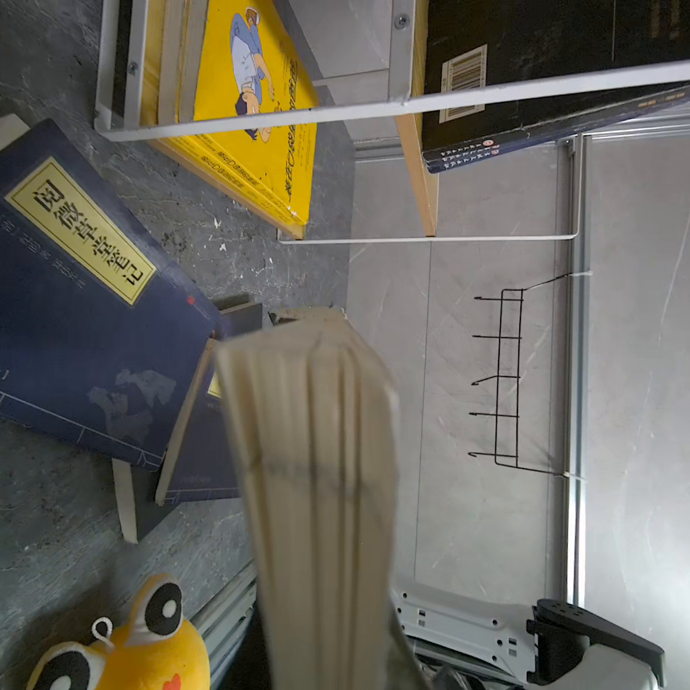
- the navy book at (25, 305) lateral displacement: left: 16.0 centimeters
